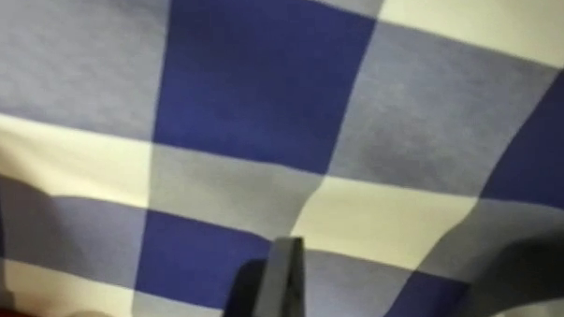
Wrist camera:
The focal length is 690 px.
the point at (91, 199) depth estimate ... 191 mm
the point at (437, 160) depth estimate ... 160 mm
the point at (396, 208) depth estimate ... 176 mm
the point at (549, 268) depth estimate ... 167 mm
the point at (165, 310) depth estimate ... 233 mm
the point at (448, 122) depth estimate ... 151 mm
